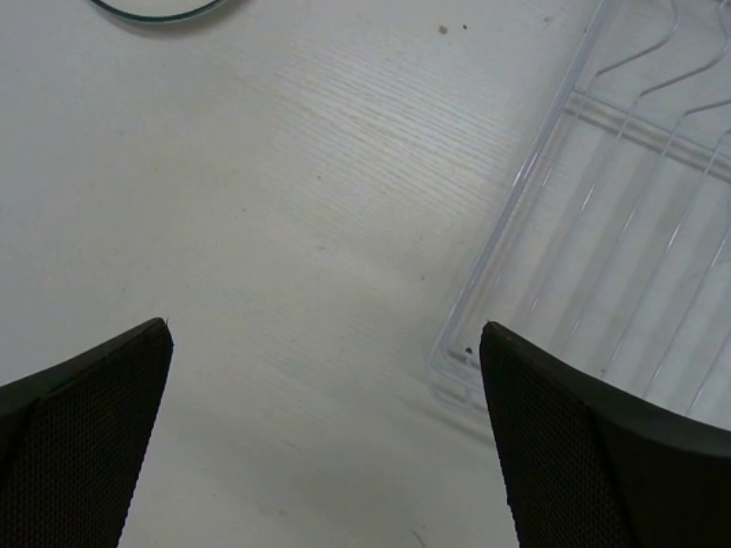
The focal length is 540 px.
Query: The spot at pixel x=509, y=46 is how far from the camera in cm?
Result: About 38.8cm.
Query: What's the z-distance of the spot at pixel x=411, y=39 from the camera in cm?
Result: About 39.3cm.
Query: For the log: distance between the spot at pixel x=603, y=449 and the spot at pixel x=509, y=46 in cm?
Result: About 36.9cm.
Query: which of the spot at pixel x=166, y=26 and the spot at pixel x=32, y=400 does the camera see from farther away
Result: The spot at pixel x=166, y=26.
